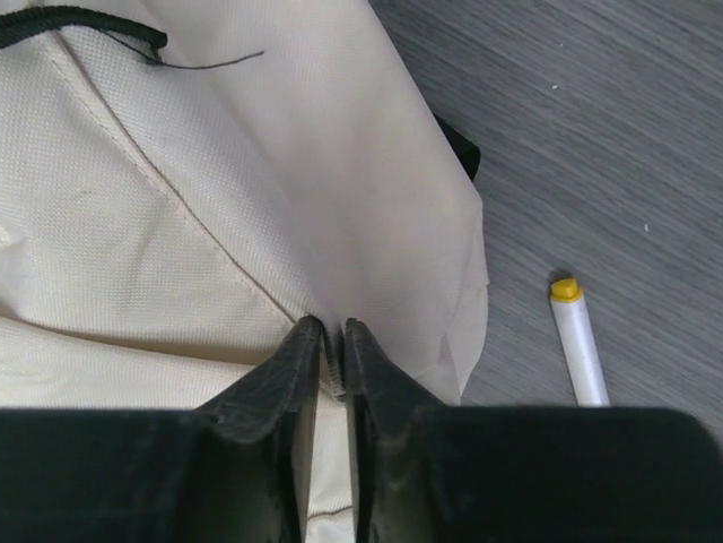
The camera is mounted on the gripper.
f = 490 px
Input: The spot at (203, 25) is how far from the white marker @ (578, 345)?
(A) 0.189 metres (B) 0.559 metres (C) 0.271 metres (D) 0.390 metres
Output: A
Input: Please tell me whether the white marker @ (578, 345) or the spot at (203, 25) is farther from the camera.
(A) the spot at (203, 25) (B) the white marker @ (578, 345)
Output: B
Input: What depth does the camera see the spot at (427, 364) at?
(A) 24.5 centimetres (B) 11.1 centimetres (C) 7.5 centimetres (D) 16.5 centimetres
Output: D
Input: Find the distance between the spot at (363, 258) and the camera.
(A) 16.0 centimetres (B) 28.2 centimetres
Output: A
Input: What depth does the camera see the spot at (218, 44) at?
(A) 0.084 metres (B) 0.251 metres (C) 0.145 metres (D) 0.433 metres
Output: C
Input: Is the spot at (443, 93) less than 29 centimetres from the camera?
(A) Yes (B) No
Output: A
